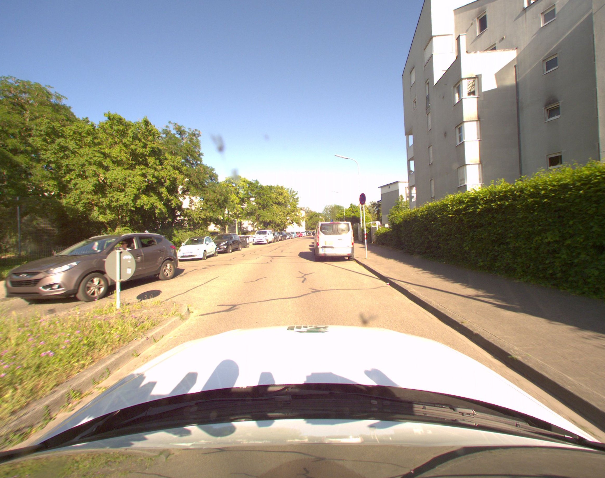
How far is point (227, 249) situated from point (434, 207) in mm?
15247

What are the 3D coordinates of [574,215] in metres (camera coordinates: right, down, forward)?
(5.25, -0.46, 4.87)

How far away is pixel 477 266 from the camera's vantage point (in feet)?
25.5

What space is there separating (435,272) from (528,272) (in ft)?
7.20

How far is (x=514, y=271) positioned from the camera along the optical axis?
6.46m

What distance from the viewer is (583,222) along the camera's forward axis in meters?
4.74

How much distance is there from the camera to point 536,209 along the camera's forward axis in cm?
559

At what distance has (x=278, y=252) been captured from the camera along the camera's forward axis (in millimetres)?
18272

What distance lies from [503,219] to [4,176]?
17.7 metres

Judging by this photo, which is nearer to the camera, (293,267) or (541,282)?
(541,282)

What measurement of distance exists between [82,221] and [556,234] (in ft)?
94.5

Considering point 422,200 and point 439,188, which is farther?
point 422,200

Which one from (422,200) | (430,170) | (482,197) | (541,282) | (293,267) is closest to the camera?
(541,282)

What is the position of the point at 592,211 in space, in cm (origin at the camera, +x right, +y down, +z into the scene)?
(527, -50, 458)

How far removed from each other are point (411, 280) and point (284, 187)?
7208 centimetres

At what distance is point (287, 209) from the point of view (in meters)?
77.9

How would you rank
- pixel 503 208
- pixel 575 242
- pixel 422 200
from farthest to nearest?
pixel 422 200 > pixel 503 208 > pixel 575 242

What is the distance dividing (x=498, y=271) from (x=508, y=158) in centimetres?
1272

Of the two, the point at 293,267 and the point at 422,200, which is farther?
the point at 422,200

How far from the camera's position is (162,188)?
17516mm

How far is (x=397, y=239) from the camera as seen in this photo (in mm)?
15092

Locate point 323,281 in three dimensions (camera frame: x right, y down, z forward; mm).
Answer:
(618, 1254, 7746)

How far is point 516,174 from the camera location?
1550cm
